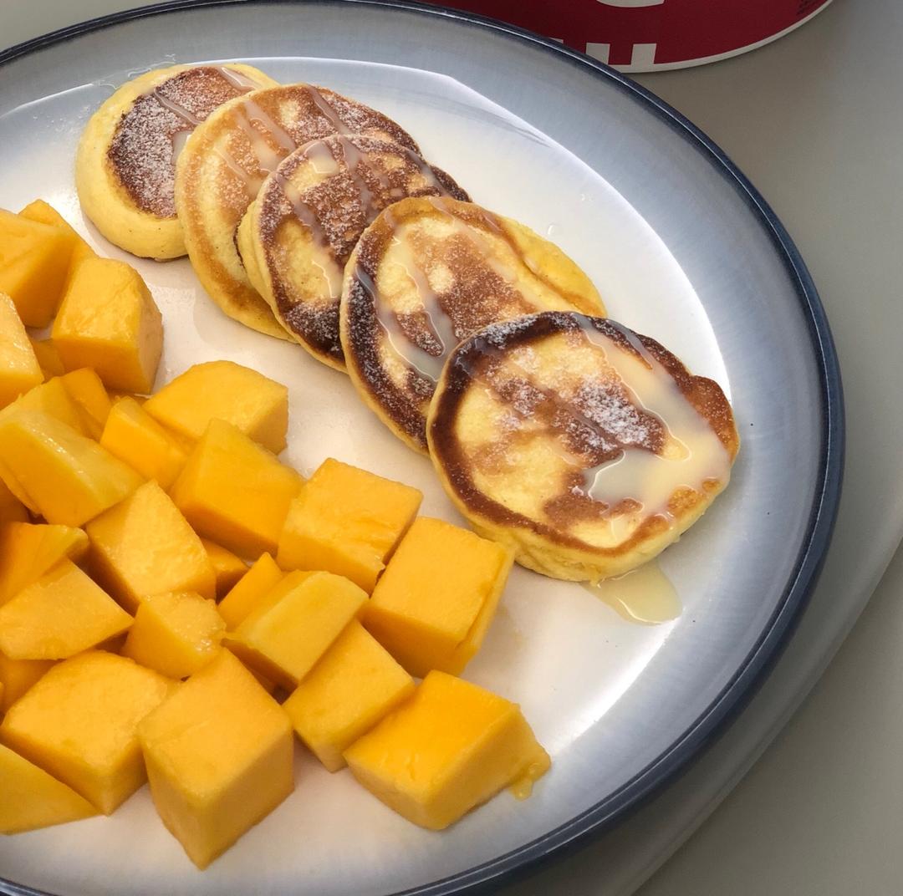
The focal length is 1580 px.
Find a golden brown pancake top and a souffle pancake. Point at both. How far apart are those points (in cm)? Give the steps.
Golden brown pancake top: at (565, 425), depth ≈ 38.0 cm
Souffle pancake: at (579, 442), depth ≈ 37.8 cm
Difference across the image ≈ 0.5 cm
Depth difference = 38.0 - 37.8 = 0.2 cm
Total distance = sqrt(difference across the image^2 + depth difference^2) = sqrt(0.5^2 + 0.2^2) = 0.5 cm
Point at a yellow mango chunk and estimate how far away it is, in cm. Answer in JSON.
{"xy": [216, 757], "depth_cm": 32.6}
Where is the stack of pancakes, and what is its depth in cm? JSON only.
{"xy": [415, 307], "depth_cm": 39.6}
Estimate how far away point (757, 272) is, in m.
0.415
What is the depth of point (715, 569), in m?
0.376
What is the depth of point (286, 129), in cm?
42.2
